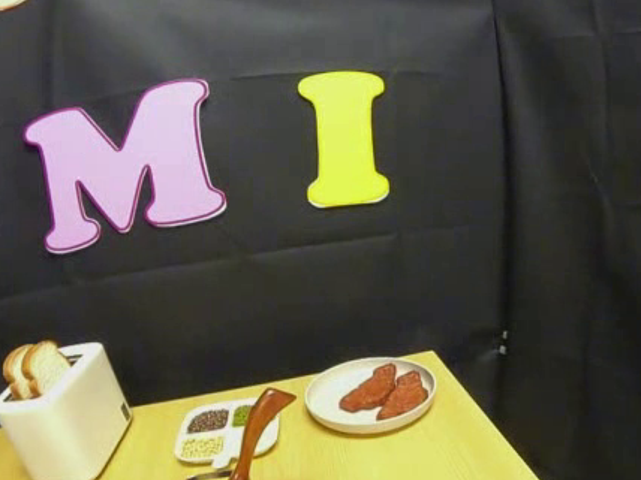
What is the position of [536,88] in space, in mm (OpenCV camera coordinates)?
(417, -371, 865)

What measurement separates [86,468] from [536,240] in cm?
93.8

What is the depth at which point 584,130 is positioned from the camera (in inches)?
30.18

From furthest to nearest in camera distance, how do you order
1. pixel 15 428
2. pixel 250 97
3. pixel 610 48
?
pixel 250 97
pixel 610 48
pixel 15 428

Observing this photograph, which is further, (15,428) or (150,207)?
(150,207)

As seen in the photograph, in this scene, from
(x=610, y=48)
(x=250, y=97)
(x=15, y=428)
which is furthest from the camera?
(x=250, y=97)

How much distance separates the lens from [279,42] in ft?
2.874

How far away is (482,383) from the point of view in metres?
1.053

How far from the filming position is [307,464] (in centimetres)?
54.8

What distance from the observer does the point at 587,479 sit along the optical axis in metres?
0.764

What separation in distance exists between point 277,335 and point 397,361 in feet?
0.872

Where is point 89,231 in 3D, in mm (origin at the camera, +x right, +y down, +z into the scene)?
(-437, -40, 840)

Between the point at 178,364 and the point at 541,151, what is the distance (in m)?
0.866

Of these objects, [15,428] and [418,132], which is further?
[418,132]

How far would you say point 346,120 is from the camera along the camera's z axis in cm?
91.1

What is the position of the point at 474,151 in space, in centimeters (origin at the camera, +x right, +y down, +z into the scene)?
(31.8, -22.6, 97.9)

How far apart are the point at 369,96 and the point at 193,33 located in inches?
14.78

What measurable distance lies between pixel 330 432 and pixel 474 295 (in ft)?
1.788

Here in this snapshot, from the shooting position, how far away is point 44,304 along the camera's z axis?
83.1 centimetres

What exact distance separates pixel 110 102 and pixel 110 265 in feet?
1.158

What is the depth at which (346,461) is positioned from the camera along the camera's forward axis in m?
0.542

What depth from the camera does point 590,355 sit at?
0.784 meters

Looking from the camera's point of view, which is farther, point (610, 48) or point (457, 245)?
point (457, 245)
